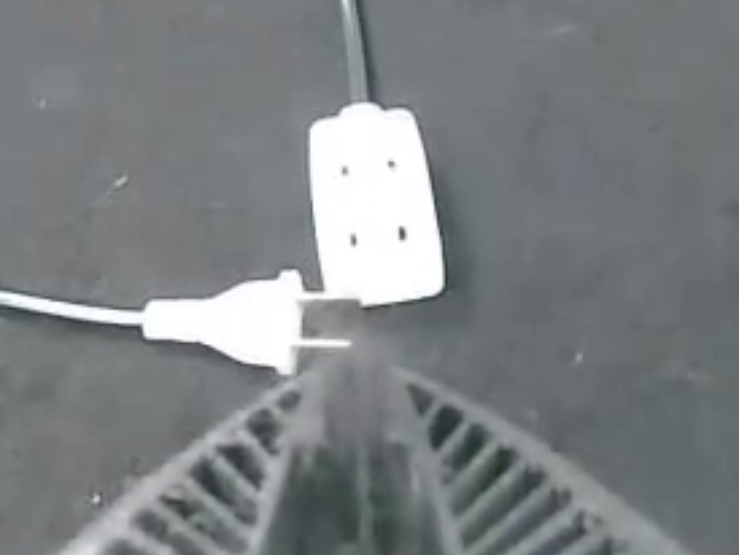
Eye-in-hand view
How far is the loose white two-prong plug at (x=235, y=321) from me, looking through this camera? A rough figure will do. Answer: 30 cm.
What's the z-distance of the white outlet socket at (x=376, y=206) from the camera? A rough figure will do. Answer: 31 cm.
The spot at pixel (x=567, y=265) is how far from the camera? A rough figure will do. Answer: 31 cm.
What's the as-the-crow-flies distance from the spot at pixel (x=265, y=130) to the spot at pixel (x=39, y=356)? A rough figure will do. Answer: 8 cm.
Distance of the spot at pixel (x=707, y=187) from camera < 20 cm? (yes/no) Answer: No.
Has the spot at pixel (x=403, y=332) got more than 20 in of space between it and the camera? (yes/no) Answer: No.
